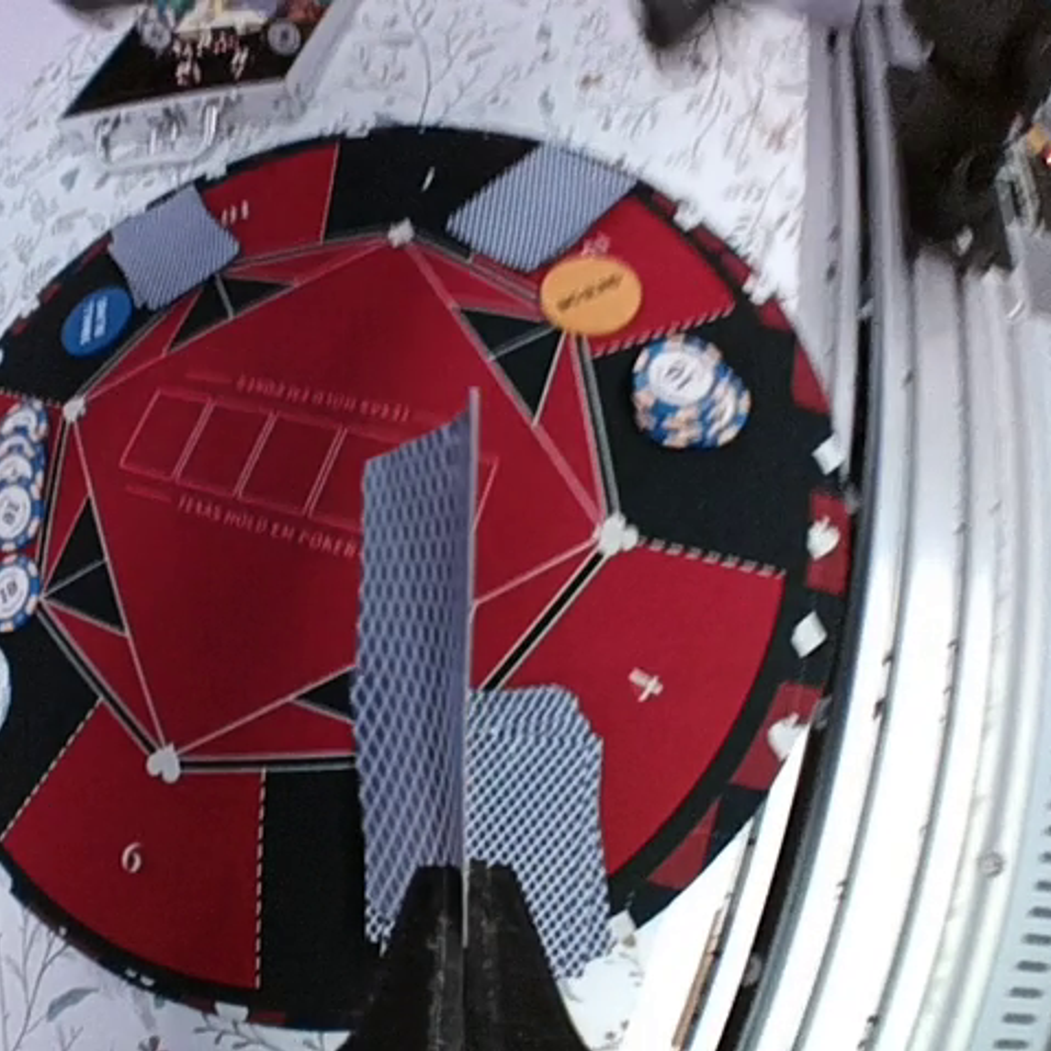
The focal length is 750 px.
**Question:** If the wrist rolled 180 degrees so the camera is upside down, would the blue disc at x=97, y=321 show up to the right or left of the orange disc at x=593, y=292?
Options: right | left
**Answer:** right

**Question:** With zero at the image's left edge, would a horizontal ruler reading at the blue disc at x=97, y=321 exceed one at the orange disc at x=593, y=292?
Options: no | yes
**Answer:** no

